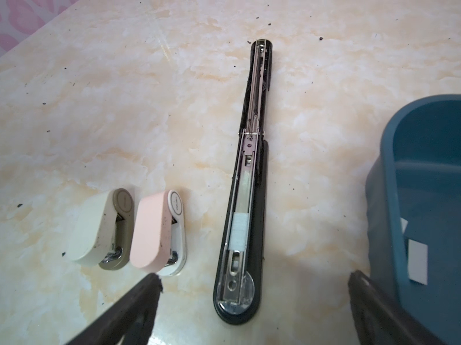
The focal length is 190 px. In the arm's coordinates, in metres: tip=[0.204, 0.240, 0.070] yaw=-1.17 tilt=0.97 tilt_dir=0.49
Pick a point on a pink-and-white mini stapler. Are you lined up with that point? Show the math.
Pink-and-white mini stapler: pixel (150, 233)
Going straight down, the gripper lands at: (262, 283)
Offset right in the picture ~ -0.079 m
Offset up in the picture ~ 0.030 m
Picture right, in the arm's axes = (cos(yaw), sin(yaw)) = (cos(-1.17), sin(-1.17)) = (0.390, -0.921)
Picture up, in the arm's axes = (-sin(yaw), cos(yaw)) = (0.921, 0.390)
Move = offset right * picture right + offset up * picture up = -0.079 * (0.390, -0.921) + 0.030 * (0.921, 0.390) = (-0.003, 0.084) m
Target = tip + move = (0.204, 0.240) + (-0.003, 0.084) = (0.201, 0.324) m
Length of the move = sqrt((-0.003)**2 + 0.084**2) = 0.084 m
Lined up (within 0.02 m)? 0.084 >= 0.02, so no
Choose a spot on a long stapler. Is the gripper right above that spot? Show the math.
Long stapler: pixel (249, 143)
Going straight down, the gripper lands at: (262, 283)
Offset right in the picture ~ -0.007 m
Offset up in the picture ~ 0.107 m
Picture right, in the arm's axes = (cos(yaw), sin(yaw)) = (cos(-1.17), sin(-1.17)) = (0.390, -0.921)
Picture up, in the arm's axes = (-sin(yaw), cos(yaw)) = (0.921, 0.390)
Move = offset right * picture right + offset up * picture up = -0.007 * (0.390, -0.921) + 0.107 * (0.921, 0.390) = (0.096, 0.048) m
Target = tip + move = (0.204, 0.240) + (0.096, 0.048) = (0.300, 0.288) m
Length of the move = sqrt(0.096**2 + 0.048**2) = 0.107 m
Lined up (within 0.02 m)? 0.107 >= 0.02, so no
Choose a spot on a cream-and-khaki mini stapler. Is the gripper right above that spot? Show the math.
Cream-and-khaki mini stapler: pixel (93, 230)
Going straight down, the gripper lands at: (262, 283)
Offset right in the picture ~ -0.128 m
Offset up in the picture ~ 0.035 m
Picture right, in the arm's axes = (cos(yaw), sin(yaw)) = (cos(-1.17), sin(-1.17)) = (0.390, -0.921)
Picture up, in the arm's axes = (-sin(yaw), cos(yaw)) = (0.921, 0.390)
Move = offset right * picture right + offset up * picture up = -0.128 * (0.390, -0.921) + 0.035 * (0.921, 0.390) = (-0.018, 0.132) m
Target = tip + move = (0.204, 0.240) + (-0.018, 0.132) = (0.186, 0.372) m
Length of the move = sqrt((-0.018)**2 + 0.132**2) = 0.133 m
Lined up (within 0.02 m)? 0.133 >= 0.02, so no
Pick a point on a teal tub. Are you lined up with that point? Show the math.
Teal tub: pixel (457, 134)
Going straight down, the gripper lands at: (262, 283)
Offset right in the picture ~ 0.158 m
Offset up in the picture ~ 0.093 m
Picture right, in the arm's axes = (cos(yaw), sin(yaw)) = (cos(-1.17), sin(-1.17)) = (0.390, -0.921)
Picture up, in the arm's axes = (-sin(yaw), cos(yaw)) = (0.921, 0.390)
Move = offset right * picture right + offset up * picture up = 0.158 * (0.390, -0.921) + 0.093 * (0.921, 0.390) = (0.147, -0.109) m
Target = tip + move = (0.204, 0.240) + (0.147, -0.109) = (0.351, 0.131) m
Length of the move = sqrt(0.147**2 + (-0.109)**2) = 0.183 m
Lined up (within 0.02 m)? 0.183 >= 0.02, so no
